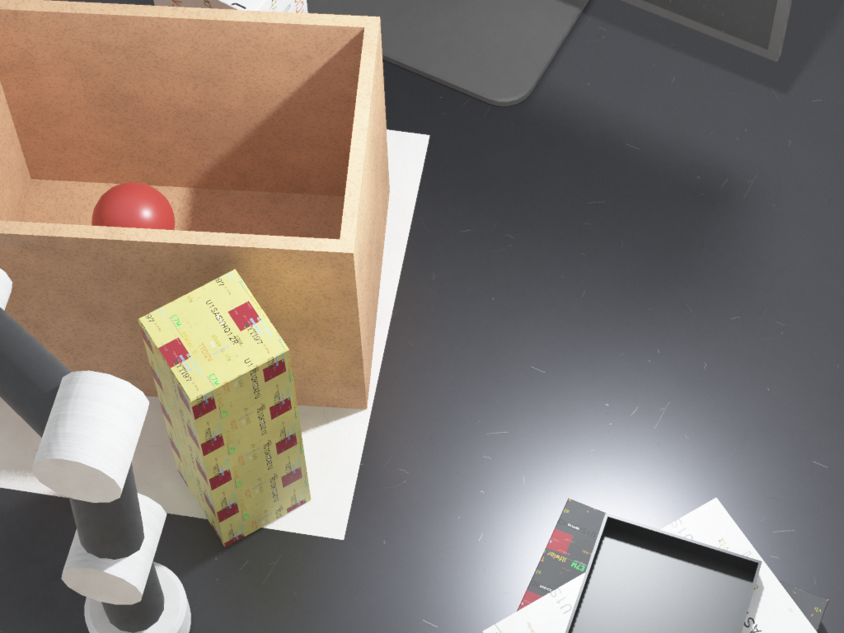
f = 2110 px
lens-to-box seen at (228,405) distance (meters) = 1.38
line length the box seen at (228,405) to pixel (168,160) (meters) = 0.35
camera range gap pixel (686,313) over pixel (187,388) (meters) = 0.28
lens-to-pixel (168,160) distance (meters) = 1.66
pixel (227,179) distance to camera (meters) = 1.68
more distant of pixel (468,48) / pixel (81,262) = pixel (468,48)
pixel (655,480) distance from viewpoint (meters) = 1.56
